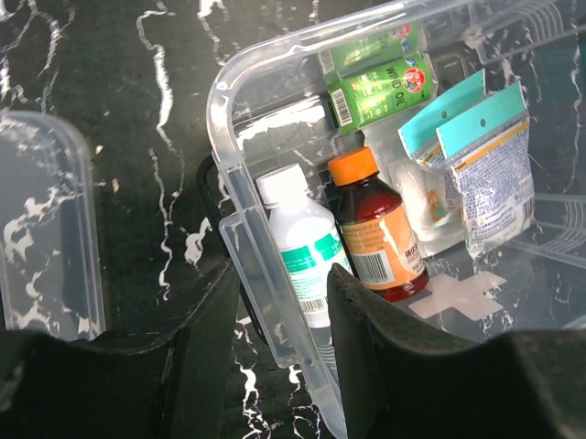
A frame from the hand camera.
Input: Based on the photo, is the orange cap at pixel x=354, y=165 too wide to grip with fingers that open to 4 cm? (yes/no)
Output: no
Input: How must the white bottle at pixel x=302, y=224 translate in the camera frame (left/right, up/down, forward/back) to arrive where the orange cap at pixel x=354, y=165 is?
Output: 3.2 cm to the right, then 3.6 cm up, then 0.9 cm forward
